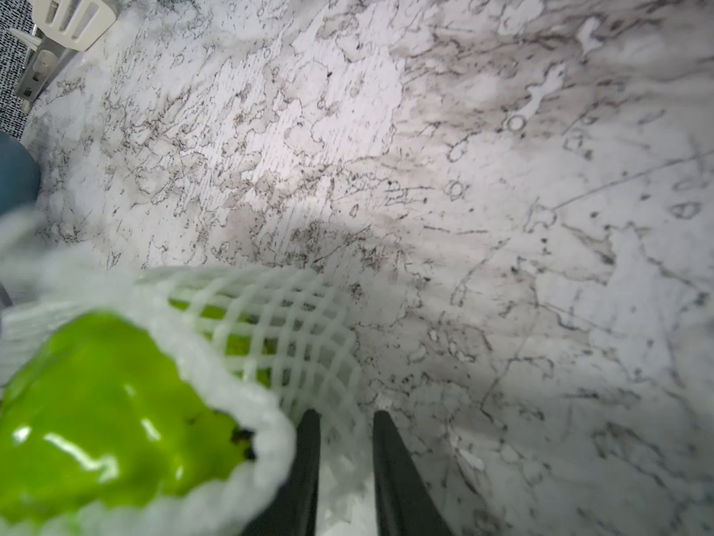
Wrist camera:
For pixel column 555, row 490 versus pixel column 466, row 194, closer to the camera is pixel column 555, row 490.
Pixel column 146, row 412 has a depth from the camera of 6.6 cm.
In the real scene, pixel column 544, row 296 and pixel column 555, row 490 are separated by 4.9 cm, point to point.
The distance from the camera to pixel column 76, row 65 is 33.6 cm.
